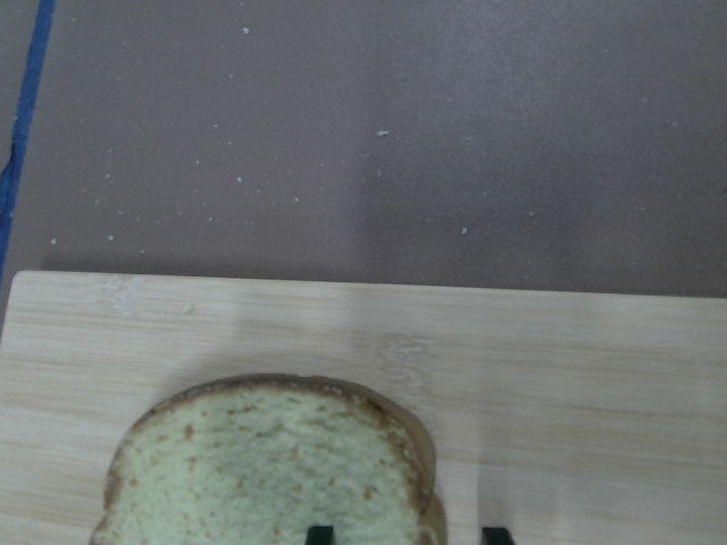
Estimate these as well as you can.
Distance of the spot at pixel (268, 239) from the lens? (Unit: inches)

8.3

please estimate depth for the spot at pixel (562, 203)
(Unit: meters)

0.188

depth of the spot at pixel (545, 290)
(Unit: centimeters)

18.4

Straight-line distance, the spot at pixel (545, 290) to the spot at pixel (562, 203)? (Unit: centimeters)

3.2

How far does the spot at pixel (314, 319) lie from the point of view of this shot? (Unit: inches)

7.2

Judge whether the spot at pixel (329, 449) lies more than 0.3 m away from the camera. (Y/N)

N

